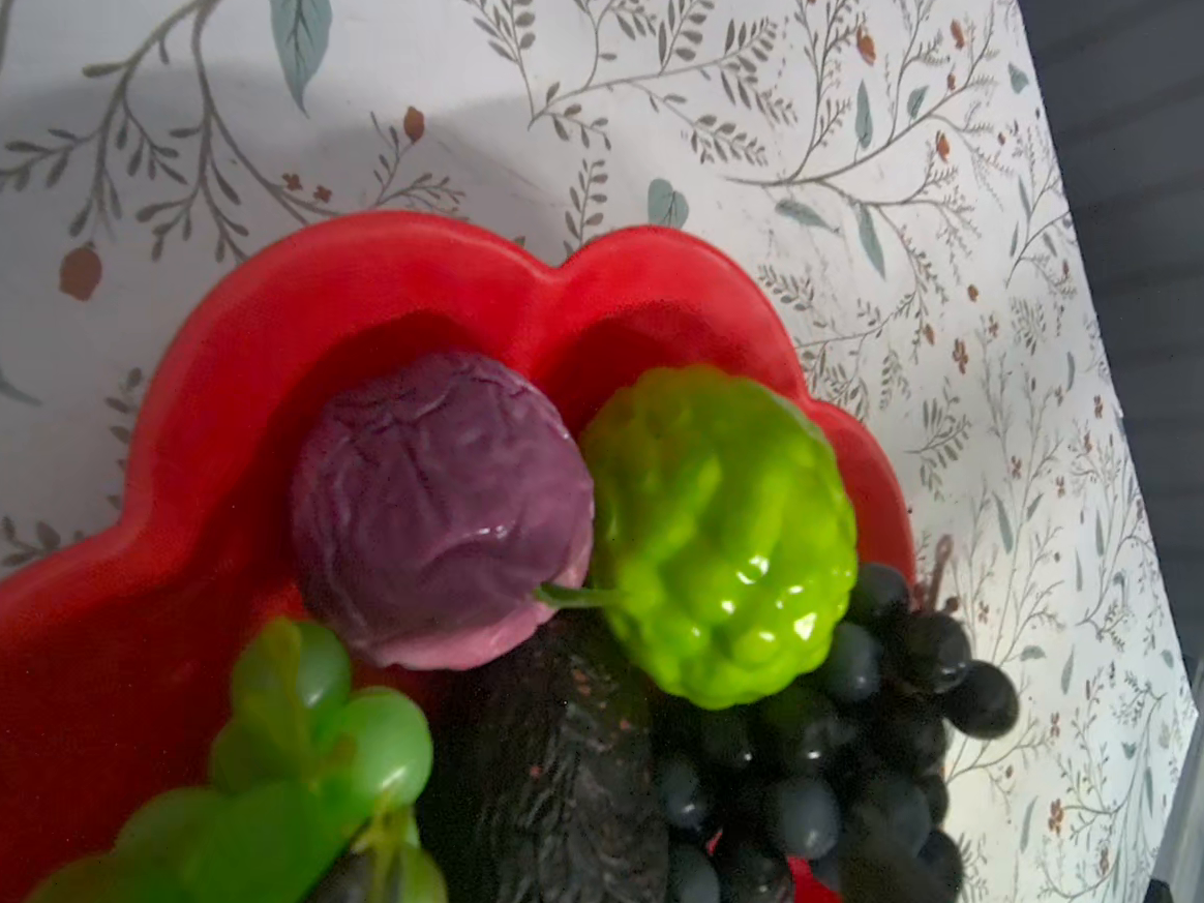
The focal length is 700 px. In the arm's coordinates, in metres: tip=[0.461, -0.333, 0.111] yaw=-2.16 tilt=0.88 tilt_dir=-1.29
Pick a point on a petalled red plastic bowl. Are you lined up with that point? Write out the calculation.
Petalled red plastic bowl: at (52, 708)
Where the gripper would land if lowered straight down: (425, 765)
Offset right in the image ≈ -0.060 m
Offset up in the image ≈ 0.019 m
Image right, in the arm's axes = (cos(yaw), sin(yaw)) = (cos(-2.16), sin(-2.16)) = (-0.556, -0.831)
Image up, in the arm's axes = (-sin(yaw), cos(yaw)) = (0.831, -0.556)
Move = offset right × image right + offset up × image up = -0.060 × (-0.556, -0.831) + 0.019 × (0.831, -0.556) = (0.049, 0.039) m
Target = tip + move = (0.461, -0.333) + (0.049, 0.039) = (0.510, -0.294) m
Length of the move = √(0.049² + 0.039²) = 0.063 m
Lined up (within 0.02 m)? 0.063 ≥ 0.02, so no
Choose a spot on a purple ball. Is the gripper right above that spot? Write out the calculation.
Purple ball: at (439, 484)
Where the gripper would land if lowered straight down: (425, 765)
Offset right in the image ≈ -0.012 m (measured parallel to the ground, though from here the point appears right of the landing spot)
Offset up in the image ≈ 0.050 m
Image right, in the arm's axes = (cos(yaw), sin(yaw)) = (cos(-2.16), sin(-2.16)) = (-0.556, -0.831)
Image up, in the arm's axes = (-sin(yaw), cos(yaw)) = (0.831, -0.556)
Move = offset right × image right + offset up × image up = -0.012 × (-0.556, -0.831) + 0.050 × (0.831, -0.556) = (0.048, -0.018) m
Target = tip + move = (0.461, -0.333) + (0.048, -0.018) = (0.509, -0.351) m
Length of the move = √(0.048² + (-0.018)²) = 0.051 m
Lined up (within 0.02 m)? 0.051 ≥ 0.02, so no
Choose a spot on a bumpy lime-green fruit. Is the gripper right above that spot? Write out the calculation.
Bumpy lime-green fruit: at (721, 501)
Where the gripper would land if lowered straight down: (425, 765)
Offset right in the image ≈ 0.044 m
Offset up in the image ≈ 0.049 m
Image right, in the arm's axes = (cos(yaw), sin(yaw)) = (cos(-2.16), sin(-2.16)) = (-0.556, -0.831)
Image up, in the arm's axes = (-sin(yaw), cos(yaw)) = (0.831, -0.556)
Move = offset right × image right + offset up × image up = 0.044 × (-0.556, -0.831) + 0.049 × (0.831, -0.556) = (0.016, -0.064) m
Target = tip + move = (0.461, -0.333) + (0.016, -0.064) = (0.477, -0.397) m
Length of the move = √(0.016² + (-0.064)²) = 0.066 m
Lined up (within 0.02 m)? 0.066 ≥ 0.02, so no
